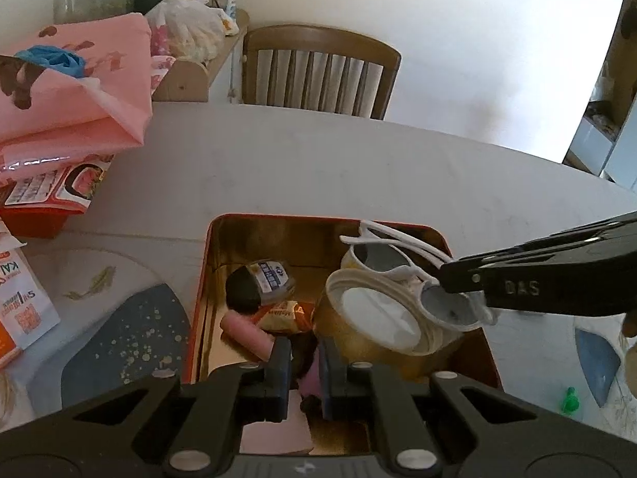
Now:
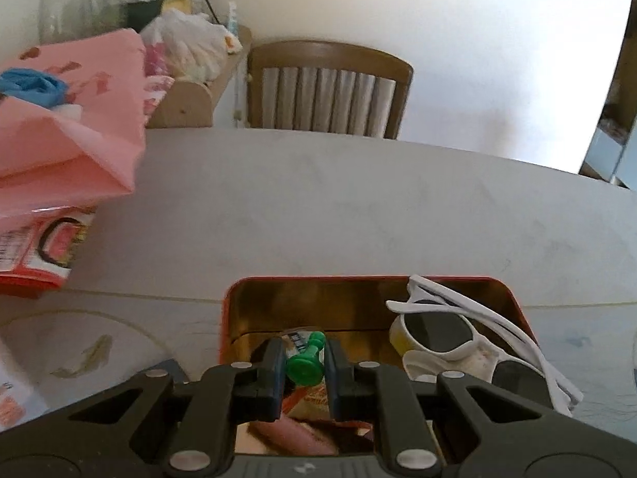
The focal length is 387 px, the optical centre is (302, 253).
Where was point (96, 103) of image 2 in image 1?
[111, 77]
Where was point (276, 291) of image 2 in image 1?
[251, 230]
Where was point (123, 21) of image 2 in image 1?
[129, 3]
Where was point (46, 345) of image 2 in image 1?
[59, 275]
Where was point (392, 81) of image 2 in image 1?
[380, 67]
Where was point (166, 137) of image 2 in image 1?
[167, 109]
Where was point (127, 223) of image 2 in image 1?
[130, 180]
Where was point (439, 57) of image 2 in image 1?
[428, 46]
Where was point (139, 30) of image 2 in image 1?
[145, 13]
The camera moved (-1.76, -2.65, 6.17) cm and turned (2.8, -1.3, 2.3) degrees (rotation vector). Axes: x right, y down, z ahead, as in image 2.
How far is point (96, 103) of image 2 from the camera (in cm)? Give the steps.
Match in image 1: (111, 77)
Lens distortion: too large to triangulate
Depth ≈ 26.4 cm
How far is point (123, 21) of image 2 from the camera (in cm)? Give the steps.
Match in image 1: (129, 3)
Lens distortion: too large to triangulate
Depth ≈ 58.1 cm
